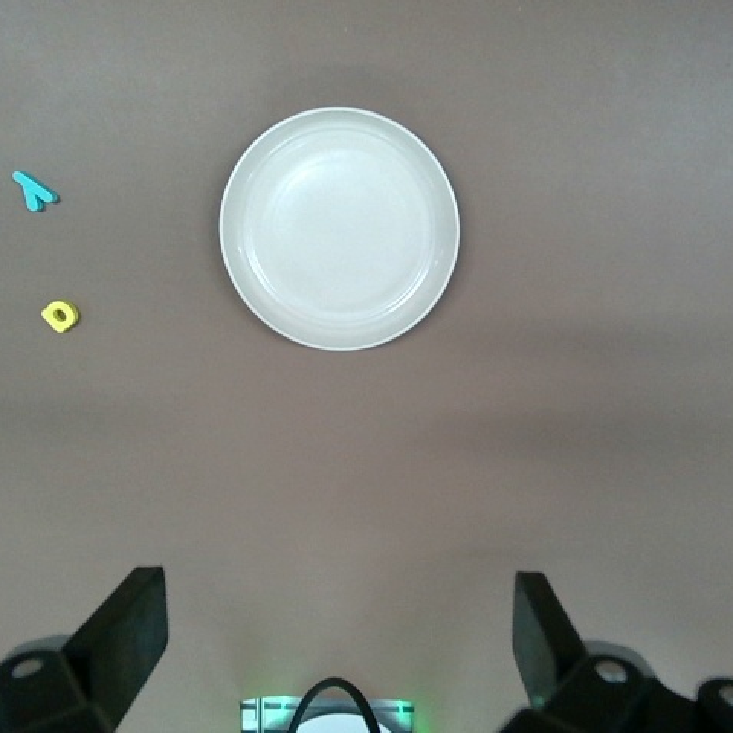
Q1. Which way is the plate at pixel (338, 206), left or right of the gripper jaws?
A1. My answer: left.

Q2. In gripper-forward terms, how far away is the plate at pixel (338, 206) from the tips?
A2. Approx. 36.1 cm.

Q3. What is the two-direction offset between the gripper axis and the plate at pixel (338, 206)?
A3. The gripper should go 2.5 cm to the left and 15.7 cm up.

